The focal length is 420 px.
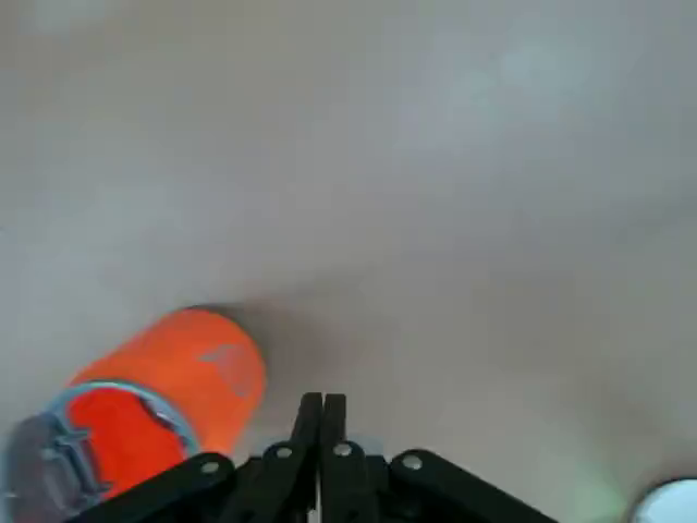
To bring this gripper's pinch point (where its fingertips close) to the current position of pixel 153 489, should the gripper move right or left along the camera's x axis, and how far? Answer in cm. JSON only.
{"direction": "left", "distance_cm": 3.7}

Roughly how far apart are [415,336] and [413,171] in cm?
23.1

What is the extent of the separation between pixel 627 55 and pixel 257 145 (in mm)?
480

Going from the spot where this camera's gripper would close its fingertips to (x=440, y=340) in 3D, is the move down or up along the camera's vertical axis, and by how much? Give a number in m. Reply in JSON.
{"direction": "down", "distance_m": 0.056}

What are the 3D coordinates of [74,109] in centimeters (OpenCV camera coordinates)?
(-37.4, -20.9, 56.8)

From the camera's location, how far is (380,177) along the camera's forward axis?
1.845 ft

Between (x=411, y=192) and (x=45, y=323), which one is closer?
(x=411, y=192)

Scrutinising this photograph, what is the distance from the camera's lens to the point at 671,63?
1.700 ft

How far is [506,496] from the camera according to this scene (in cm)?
8.8

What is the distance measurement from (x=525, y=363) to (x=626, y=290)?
17.2 cm

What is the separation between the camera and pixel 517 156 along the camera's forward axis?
0.550 metres

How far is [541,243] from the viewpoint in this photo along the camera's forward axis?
1.883 feet

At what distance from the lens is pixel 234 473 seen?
0.106 metres

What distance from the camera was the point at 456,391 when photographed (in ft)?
2.035

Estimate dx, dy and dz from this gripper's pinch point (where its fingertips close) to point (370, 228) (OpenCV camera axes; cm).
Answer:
(3.7, -10.3, 42.2)

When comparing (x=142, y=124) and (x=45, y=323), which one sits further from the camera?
(x=45, y=323)

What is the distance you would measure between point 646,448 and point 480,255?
0.395 m

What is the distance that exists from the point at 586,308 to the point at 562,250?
0.309 ft

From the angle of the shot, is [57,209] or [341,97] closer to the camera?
[341,97]

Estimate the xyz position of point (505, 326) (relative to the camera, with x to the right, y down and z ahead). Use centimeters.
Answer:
(22.2, 9.0, 59.9)

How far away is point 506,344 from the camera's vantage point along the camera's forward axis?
1.982 ft

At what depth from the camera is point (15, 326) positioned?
25.56 inches

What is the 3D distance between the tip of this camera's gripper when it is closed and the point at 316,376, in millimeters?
484

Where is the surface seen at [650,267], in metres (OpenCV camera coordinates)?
(0.413, 0.006, 0.575)

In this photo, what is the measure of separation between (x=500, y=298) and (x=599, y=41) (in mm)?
345
